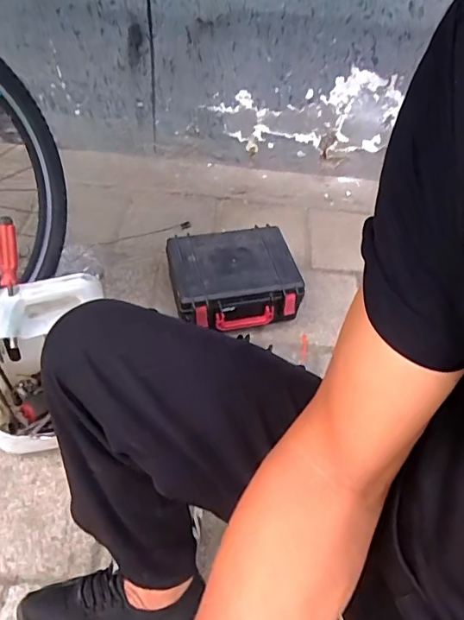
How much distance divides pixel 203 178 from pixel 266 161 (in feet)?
0.621

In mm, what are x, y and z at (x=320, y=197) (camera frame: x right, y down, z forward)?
(254, -324, 1398)

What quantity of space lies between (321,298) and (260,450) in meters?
0.706

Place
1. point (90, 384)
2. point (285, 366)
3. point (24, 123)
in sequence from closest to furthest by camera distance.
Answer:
point (90, 384) < point (285, 366) < point (24, 123)

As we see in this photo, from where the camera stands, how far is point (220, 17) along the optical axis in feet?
3.857

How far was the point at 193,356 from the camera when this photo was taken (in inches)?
20.05

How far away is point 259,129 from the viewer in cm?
136.1

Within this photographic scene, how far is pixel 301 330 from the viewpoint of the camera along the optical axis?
1102 mm

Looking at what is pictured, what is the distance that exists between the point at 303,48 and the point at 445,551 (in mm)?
1198

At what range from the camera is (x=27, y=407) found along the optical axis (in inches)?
34.35

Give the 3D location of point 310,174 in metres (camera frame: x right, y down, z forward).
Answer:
(0.234, -0.400, 1.439)

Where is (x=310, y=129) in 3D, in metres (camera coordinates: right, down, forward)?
(0.220, -0.501, 1.353)

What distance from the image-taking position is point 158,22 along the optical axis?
118.9 centimetres

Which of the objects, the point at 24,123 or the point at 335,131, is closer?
the point at 24,123

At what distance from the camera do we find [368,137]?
1366 mm

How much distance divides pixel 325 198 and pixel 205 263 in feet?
1.684

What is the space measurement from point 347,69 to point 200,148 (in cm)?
43.9

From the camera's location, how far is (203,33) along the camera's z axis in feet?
3.847

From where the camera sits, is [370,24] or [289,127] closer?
[370,24]

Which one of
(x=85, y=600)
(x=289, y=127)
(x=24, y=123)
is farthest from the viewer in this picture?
(x=289, y=127)

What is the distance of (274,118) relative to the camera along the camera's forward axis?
1.341 m

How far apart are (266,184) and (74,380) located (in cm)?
104.7

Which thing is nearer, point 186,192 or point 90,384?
point 90,384
